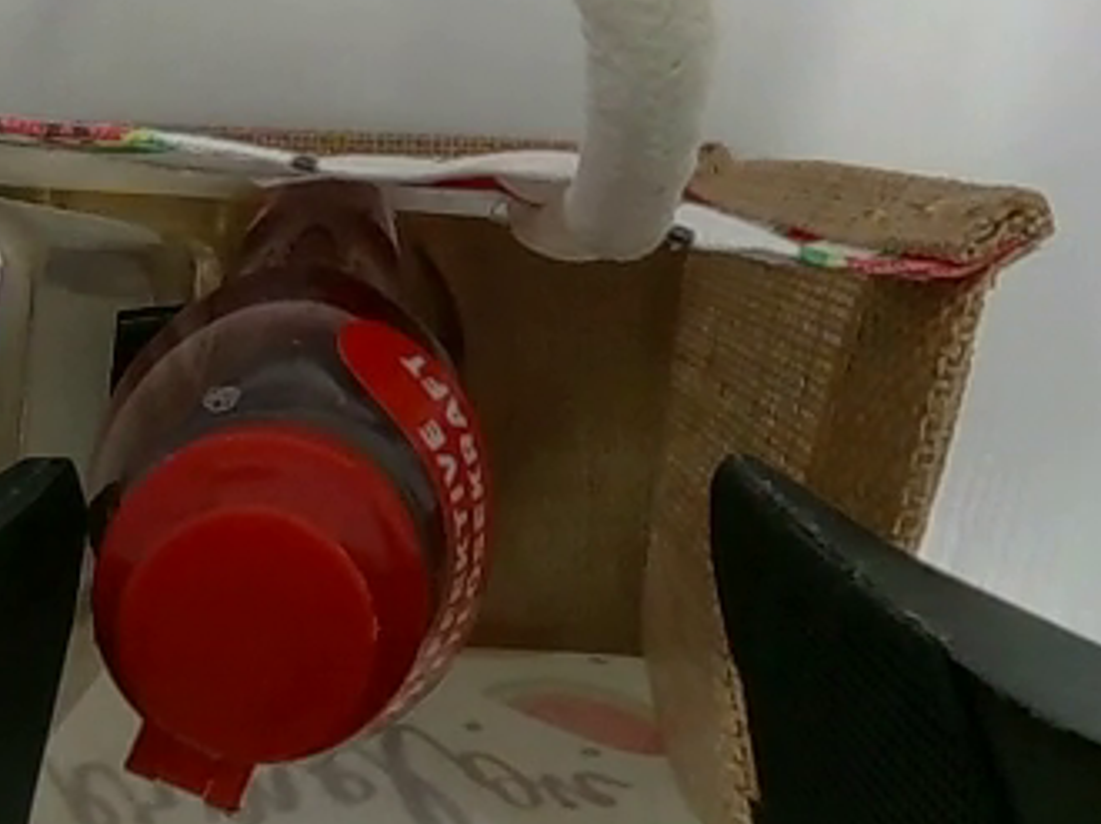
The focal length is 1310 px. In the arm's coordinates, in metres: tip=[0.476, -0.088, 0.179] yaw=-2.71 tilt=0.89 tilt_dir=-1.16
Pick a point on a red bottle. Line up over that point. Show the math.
Red bottle: at (281, 538)
Spot straight below the gripper: (385, 490)
Offset right in the image ~ -0.009 m
Offset up in the image ~ 0.001 m
Image right, in the arm's axes = (cos(yaw), sin(yaw)) = (cos(-2.71), sin(-2.71)) = (-0.908, -0.418)
Image up, in the arm's axes = (-sin(yaw), cos(yaw)) = (0.418, -0.908)
Move = offset right * image right + offset up * image up = -0.009 * (-0.908, -0.418) + 0.001 * (0.418, -0.908) = (0.009, 0.003) m
Target = tip + move = (0.476, -0.088) + (0.009, 0.003) = (0.485, -0.085) m
Distance to move = sqrt(0.009**2 + 0.003**2) = 0.009 m
Lined up already (within 0.02 m)? 0.009 < 0.02, so yes
